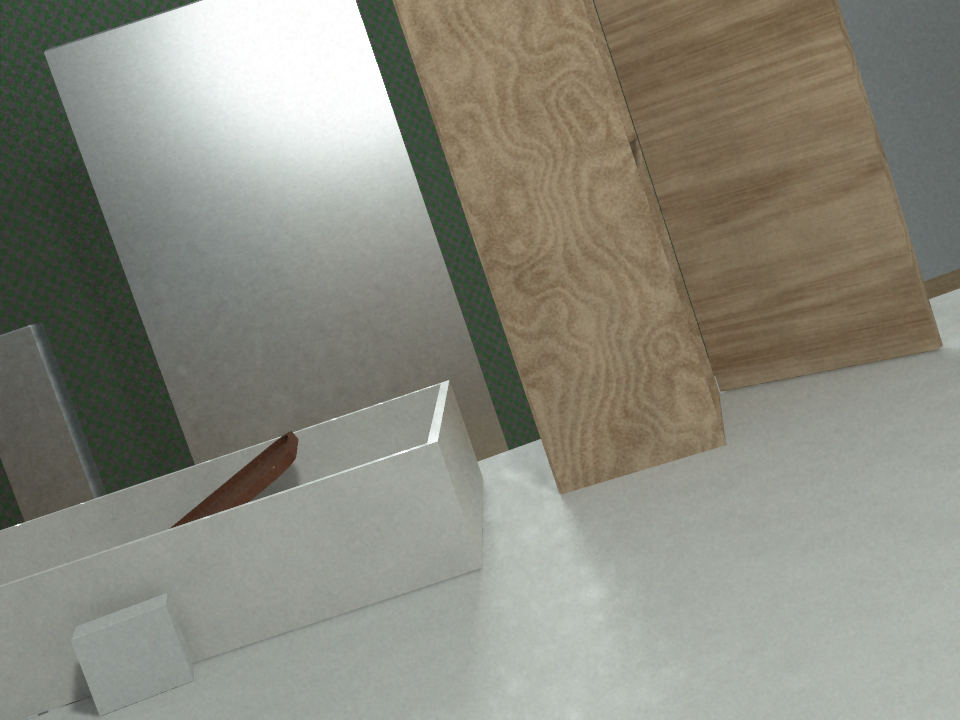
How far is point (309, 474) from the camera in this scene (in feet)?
5.765

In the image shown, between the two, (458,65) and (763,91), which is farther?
(763,91)

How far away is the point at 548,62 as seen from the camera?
1489 millimetres

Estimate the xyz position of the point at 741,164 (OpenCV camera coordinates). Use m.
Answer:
(0.287, -0.214, 1.694)

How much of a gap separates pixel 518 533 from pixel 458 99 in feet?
1.392

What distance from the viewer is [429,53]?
59.13 inches

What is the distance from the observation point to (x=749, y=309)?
1.742 meters

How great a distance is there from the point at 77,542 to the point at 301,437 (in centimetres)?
28.6

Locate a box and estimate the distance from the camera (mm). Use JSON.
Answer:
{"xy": [133, 654], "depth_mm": 1313}

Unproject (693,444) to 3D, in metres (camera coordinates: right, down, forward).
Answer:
(0.212, 0.084, 1.531)

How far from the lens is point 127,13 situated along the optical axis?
189.91 inches

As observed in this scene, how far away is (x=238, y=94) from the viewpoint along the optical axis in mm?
3442

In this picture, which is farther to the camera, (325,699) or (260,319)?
(260,319)

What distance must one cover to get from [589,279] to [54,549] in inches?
27.98

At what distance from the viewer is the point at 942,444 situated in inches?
49.87

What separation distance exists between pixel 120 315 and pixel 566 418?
3352 millimetres

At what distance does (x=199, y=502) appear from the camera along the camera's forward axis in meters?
1.762

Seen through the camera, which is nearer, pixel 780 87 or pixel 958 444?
pixel 958 444
